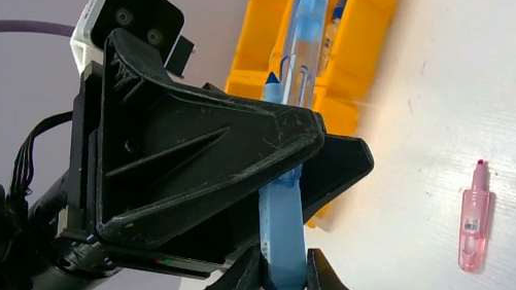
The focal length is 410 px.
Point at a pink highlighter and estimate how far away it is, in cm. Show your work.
Location: (475, 206)
Endpoints: (469, 272), (480, 159)
Apparent span = √((480 − 469)² + (272 − 159)²) = 114 px
Physical span ≈ 11.6 cm
Distance = focal length × physical span / apparent span = 410 × 11.6 / 114 = 41.7 cm
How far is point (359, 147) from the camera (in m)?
0.135
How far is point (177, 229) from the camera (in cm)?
13.3
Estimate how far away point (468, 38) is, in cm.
44.1
